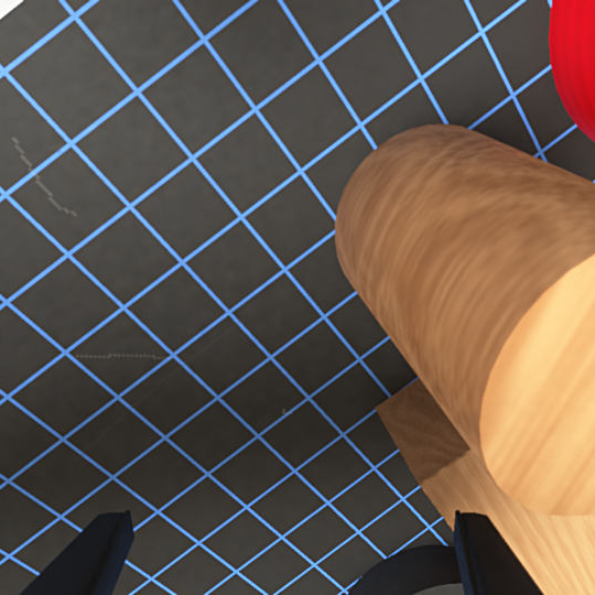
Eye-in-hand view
Q: Does the end effector have to travel left to line up with the cylinder?
1: No
2: Yes
A: 1: No
Q: What distance lies between pixel (169, 562) and the tips of the gripper?
1: 5 cm
2: 2 cm
A: 1: 5 cm
Q: Lateral offset, tool tip to pixel (207, 316) (centimetres)? No need to be exact.
A: left 2 cm
Q: I need to know whether pixel (293, 375) is less than 1.3 cm from the hand's fingertips.
1: No
2: Yes
A: 1: No
Q: What's the image-vertical offset of the cylinder from the gripper's line in the wrist camera?
1: down 5 cm
2: up 5 cm
A: 2: up 5 cm
Q: Tell me whether the jaws would still fall short of pixel (207, 316) once pushed 6 cm along their axis.
1: Yes
2: No
A: 2: No
Q: Looking at the wrist camera feed, what's the up/down separation between pixel (207, 316) and the gripper's pointing line?
1: down 3 cm
2: up 3 cm
A: 2: up 3 cm
